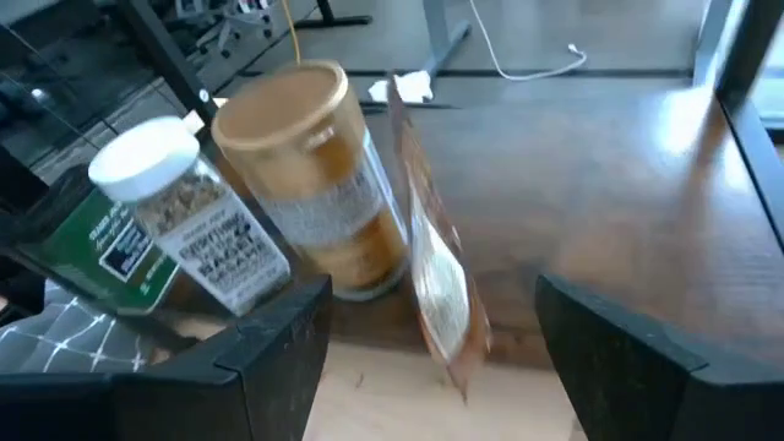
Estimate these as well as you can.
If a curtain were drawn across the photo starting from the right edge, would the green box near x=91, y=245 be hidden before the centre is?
No.

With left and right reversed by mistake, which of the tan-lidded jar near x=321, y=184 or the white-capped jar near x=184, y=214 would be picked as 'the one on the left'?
The tan-lidded jar.

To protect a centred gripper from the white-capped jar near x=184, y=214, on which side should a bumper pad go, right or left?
Left.

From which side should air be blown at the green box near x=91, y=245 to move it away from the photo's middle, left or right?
Right.

